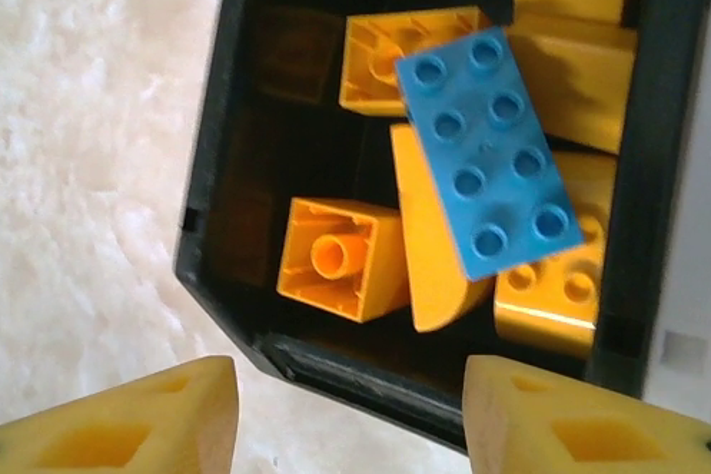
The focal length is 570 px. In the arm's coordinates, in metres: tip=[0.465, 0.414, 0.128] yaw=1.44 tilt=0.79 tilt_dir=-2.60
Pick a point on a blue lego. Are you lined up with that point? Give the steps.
Blue lego: at (489, 155)
Where the gripper would land if it went straight down: (505, 322)
Offset right in the image ~ 0.006 m (measured parallel to the ground, though from here the point appears left of the landing spot)
Offset up in the image ~ 0.046 m
Image right, in the arm's axes = (cos(yaw), sin(yaw)) = (cos(1.44), sin(1.44)) = (0.130, 0.991)
Image up, in the arm's axes = (-sin(yaw), cos(yaw)) = (-0.991, 0.130)
Move = offset right * image right + offset up * image up = 0.006 * (0.130, 0.991) + 0.046 * (-0.991, 0.130) = (-0.045, 0.012) m
New position = tip + move = (0.465, 0.414) + (-0.045, 0.012) = (0.420, 0.426) m
Distance to move = sqrt((-0.045)**2 + 0.012**2) = 0.047 m
Lined up (within 0.02 m)? 0.047 >= 0.02, so no
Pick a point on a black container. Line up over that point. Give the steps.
Black container: at (215, 196)
Where the gripper would land if it went straight down: (505, 322)
Offset right in the image ~ -0.064 m
Offset up in the image ~ 0.037 m
Image right, in the arm's axes = (cos(yaw), sin(yaw)) = (cos(1.44), sin(1.44)) = (0.130, 0.991)
Image up, in the arm's axes = (-sin(yaw), cos(yaw)) = (-0.991, 0.130)
Move = offset right * image right + offset up * image up = -0.064 * (0.130, 0.991) + 0.037 * (-0.991, 0.130) = (-0.045, -0.059) m
New position = tip + move = (0.465, 0.414) + (-0.045, -0.059) = (0.420, 0.355) m
Distance to move = sqrt((-0.045)**2 + (-0.059)**2) = 0.074 m
Lined up before moving (within 0.02 m)? 0.074 >= 0.02, so no
